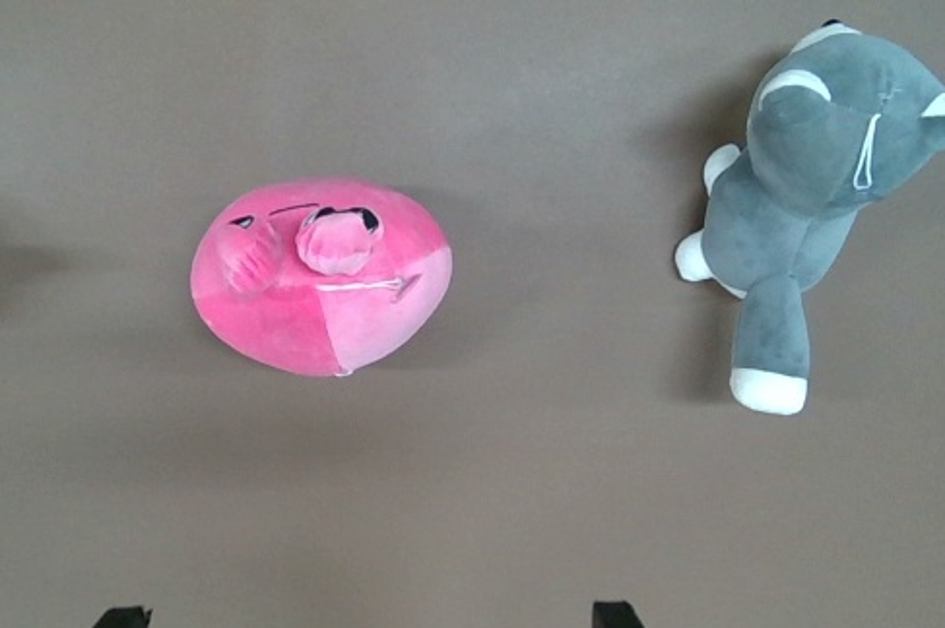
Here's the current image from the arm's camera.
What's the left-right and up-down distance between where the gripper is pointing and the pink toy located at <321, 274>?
Adjust 50 millimetres to the left and 67 millimetres up.
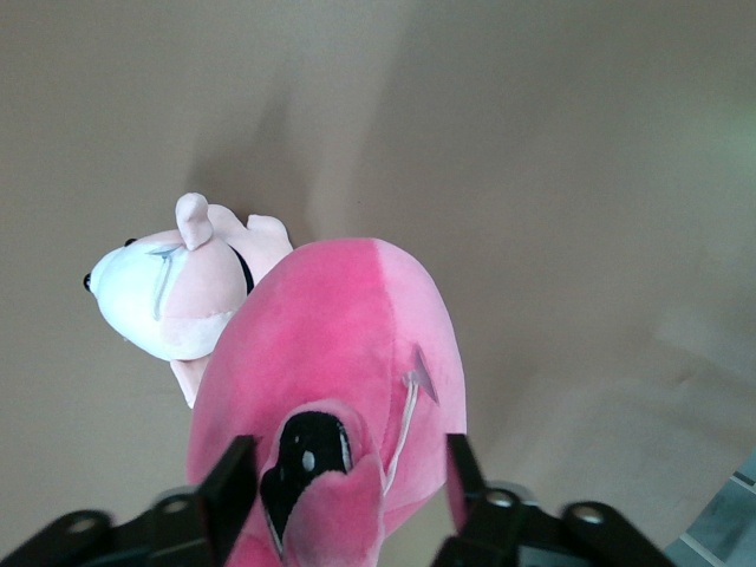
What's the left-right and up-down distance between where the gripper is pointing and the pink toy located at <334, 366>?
Adjust 5 millimetres to the left and 31 millimetres up.
